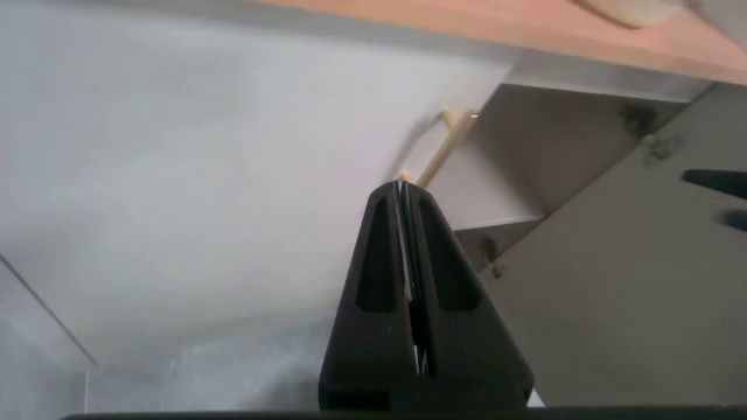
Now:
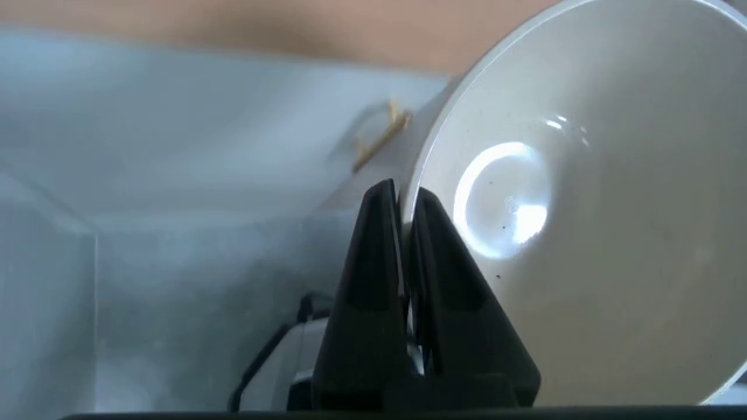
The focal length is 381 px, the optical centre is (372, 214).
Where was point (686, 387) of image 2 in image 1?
out of view
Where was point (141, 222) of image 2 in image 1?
[148, 341]
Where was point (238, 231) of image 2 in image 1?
[254, 345]
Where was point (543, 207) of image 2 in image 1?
out of view
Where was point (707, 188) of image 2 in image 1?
out of view
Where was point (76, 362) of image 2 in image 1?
out of view
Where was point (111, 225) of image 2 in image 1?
[111, 351]
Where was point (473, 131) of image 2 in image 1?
out of view
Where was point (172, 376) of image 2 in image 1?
out of view
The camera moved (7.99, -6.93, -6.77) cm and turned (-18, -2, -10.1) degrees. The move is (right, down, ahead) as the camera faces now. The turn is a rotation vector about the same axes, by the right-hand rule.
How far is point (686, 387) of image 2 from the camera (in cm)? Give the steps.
In image 1: out of view, so can't triangulate
Estimated depth ≈ 13.6 cm
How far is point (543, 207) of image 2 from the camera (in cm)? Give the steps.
In image 1: out of view, so can't triangulate
Estimated depth ≈ 17.5 cm
